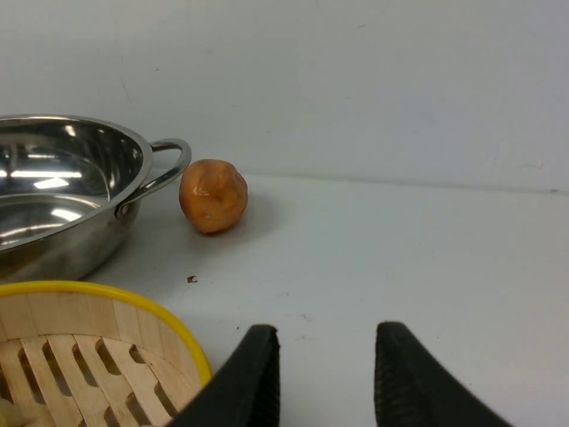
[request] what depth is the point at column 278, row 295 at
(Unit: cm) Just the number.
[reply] 40.9
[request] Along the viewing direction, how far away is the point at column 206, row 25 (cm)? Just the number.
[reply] 53.5
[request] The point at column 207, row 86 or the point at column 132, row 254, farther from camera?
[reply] point at column 207, row 86
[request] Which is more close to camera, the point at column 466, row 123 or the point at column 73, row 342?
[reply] point at column 73, row 342
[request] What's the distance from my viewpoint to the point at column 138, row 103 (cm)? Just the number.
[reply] 59.9
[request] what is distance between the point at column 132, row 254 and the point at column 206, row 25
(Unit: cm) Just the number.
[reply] 23.6
